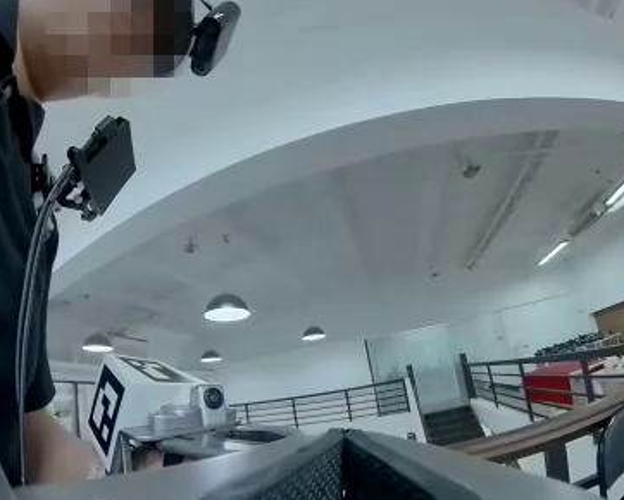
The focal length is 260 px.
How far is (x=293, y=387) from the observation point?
6203 mm

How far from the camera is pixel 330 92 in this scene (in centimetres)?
108.3

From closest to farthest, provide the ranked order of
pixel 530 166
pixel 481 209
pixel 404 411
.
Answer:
1. pixel 530 166
2. pixel 481 209
3. pixel 404 411

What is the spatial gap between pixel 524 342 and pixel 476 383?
1674 mm

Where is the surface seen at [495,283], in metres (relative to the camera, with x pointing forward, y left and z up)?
(5.635, -4.658, -0.709)

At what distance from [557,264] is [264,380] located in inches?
340.18

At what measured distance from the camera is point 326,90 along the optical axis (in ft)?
3.579

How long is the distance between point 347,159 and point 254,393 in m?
6.981

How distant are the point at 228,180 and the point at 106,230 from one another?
32.36 inches

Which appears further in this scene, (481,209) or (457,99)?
(481,209)

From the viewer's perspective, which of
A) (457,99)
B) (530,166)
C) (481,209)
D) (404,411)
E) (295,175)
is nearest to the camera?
(457,99)

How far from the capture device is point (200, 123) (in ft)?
4.144

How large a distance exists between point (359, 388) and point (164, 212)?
601.4cm

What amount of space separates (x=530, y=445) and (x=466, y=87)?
1.304 meters

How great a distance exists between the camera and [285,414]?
232.03 inches

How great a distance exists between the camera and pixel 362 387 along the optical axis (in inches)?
224.43

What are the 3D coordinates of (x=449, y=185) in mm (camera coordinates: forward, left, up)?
(3371, -1881, 965)

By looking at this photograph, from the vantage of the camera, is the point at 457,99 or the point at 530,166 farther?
the point at 530,166

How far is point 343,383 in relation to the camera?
19.468 ft

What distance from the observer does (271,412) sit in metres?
5.982

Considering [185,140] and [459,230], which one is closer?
[185,140]

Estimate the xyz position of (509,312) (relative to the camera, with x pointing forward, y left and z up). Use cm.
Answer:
(526.8, -491.8, -141.2)

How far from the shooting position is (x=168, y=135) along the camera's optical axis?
4.342 feet
